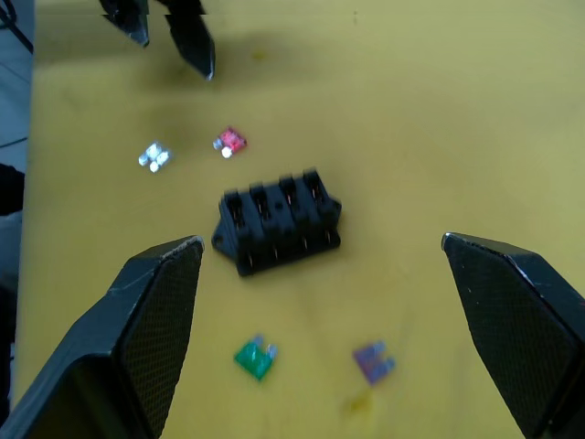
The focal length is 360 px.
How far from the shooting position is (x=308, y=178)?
0.204 m

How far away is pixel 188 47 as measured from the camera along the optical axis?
24.9cm

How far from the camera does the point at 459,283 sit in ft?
0.321

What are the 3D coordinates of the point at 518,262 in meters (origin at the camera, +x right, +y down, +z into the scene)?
(0.047, 0.010, 0.073)

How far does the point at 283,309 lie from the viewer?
0.201 meters

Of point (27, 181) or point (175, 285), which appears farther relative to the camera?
point (27, 181)

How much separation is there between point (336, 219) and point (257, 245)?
4.7cm

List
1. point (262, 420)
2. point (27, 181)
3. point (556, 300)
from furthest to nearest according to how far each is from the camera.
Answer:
point (27, 181)
point (262, 420)
point (556, 300)

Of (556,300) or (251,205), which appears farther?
(251,205)

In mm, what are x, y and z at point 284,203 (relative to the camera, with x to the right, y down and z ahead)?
(-4, -8, 199)

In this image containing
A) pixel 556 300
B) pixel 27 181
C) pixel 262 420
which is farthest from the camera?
pixel 27 181

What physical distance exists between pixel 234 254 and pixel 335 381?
86 mm

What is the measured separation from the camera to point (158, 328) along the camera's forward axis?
0.070m

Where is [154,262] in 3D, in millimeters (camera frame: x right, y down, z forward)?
(-29, 10, 75)

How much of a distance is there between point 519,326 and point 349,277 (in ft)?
0.466

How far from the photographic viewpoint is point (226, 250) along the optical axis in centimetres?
20.6

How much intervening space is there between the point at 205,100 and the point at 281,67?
70 millimetres

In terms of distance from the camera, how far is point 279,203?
20.0cm

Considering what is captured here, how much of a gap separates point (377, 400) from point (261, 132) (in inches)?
7.35

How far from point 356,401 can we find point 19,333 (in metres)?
0.181

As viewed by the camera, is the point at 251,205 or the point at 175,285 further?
the point at 251,205

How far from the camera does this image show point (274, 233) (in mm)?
192

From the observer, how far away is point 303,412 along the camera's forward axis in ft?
0.573
